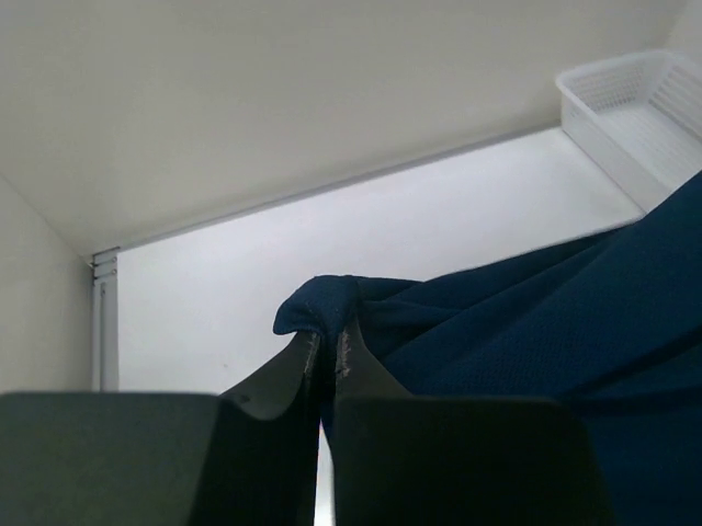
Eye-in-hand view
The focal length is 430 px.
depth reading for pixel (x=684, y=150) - 32.1 inches.
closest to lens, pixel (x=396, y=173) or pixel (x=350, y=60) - Pixel (x=350, y=60).
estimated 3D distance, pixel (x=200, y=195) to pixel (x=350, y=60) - 13.3 inches.
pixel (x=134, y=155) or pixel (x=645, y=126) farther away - Pixel (x=645, y=126).
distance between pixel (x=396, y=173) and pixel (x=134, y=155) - 18.1 inches.
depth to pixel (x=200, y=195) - 29.5 inches.
